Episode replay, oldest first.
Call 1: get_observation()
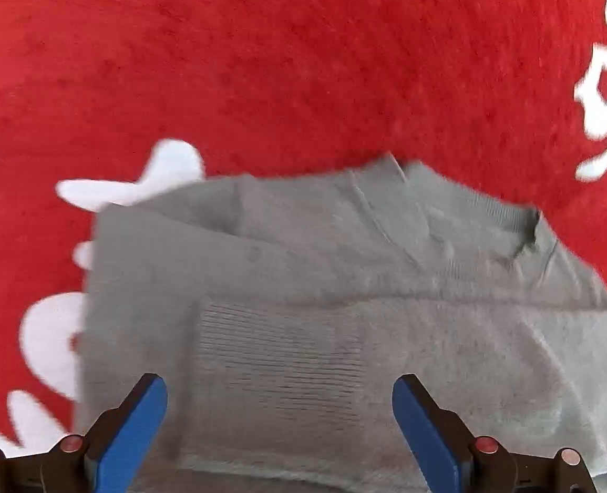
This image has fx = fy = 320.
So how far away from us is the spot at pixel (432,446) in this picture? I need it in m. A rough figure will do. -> 0.07
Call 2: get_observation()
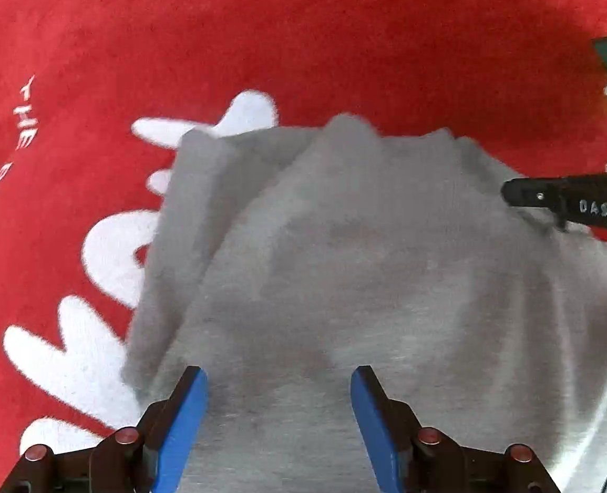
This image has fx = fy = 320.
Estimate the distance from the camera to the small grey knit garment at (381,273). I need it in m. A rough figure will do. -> 0.19
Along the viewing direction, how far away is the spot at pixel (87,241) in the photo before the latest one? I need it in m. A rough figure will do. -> 0.15
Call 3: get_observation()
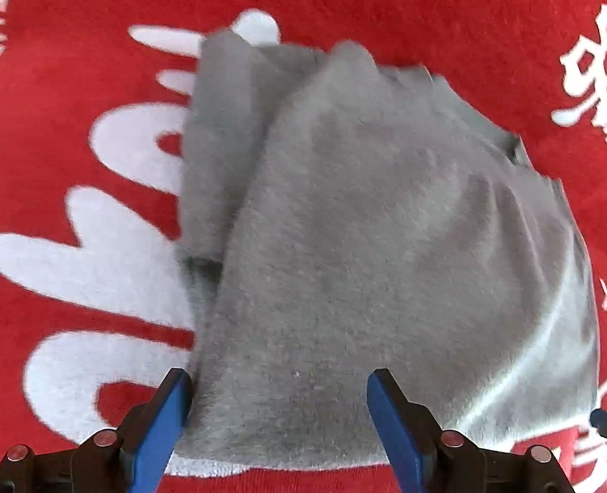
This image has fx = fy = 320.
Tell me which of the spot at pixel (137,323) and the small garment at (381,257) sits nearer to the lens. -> spot at pixel (137,323)
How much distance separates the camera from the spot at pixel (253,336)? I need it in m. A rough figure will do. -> 0.12
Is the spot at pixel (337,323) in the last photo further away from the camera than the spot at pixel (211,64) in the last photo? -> No
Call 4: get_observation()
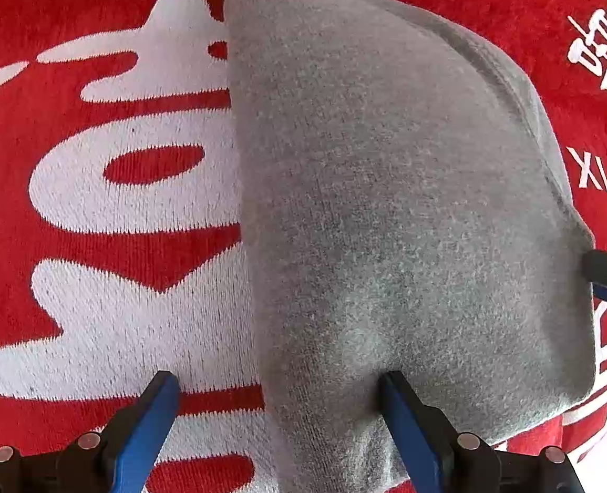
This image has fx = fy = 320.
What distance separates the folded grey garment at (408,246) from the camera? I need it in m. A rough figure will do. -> 0.12
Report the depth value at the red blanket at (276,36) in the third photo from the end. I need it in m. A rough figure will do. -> 0.20
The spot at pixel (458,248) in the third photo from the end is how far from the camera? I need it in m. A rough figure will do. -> 0.21
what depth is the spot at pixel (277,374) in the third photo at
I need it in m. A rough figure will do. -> 0.12
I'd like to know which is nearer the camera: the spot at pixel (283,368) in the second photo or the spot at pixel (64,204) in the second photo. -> spot at pixel (283,368) in the second photo
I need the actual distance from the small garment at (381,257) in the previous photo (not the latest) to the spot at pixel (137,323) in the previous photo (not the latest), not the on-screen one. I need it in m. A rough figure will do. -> 0.12
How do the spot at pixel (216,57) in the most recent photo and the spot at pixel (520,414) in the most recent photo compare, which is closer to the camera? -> spot at pixel (520,414) in the most recent photo
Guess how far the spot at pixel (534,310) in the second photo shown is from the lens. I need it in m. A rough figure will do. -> 0.19
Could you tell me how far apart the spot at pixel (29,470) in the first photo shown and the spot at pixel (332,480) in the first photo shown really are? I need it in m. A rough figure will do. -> 0.11
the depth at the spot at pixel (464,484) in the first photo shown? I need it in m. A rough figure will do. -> 0.06
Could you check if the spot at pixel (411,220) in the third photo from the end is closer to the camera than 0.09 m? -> No
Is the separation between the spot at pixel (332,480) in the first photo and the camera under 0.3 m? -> Yes
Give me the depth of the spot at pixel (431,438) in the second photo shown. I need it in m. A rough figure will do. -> 0.07
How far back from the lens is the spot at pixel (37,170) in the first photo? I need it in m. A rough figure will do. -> 0.16
